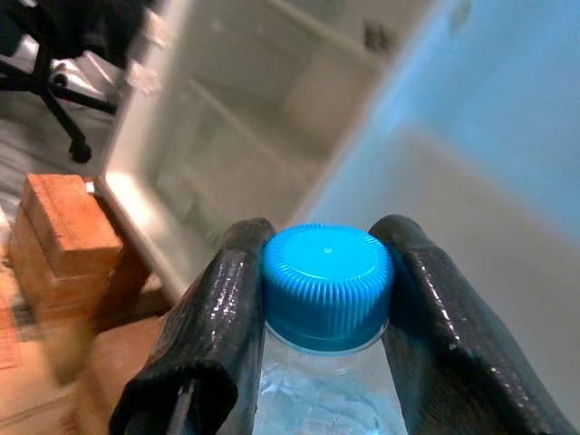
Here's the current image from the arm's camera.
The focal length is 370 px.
object width the blue cap near (329, 274)	25 mm
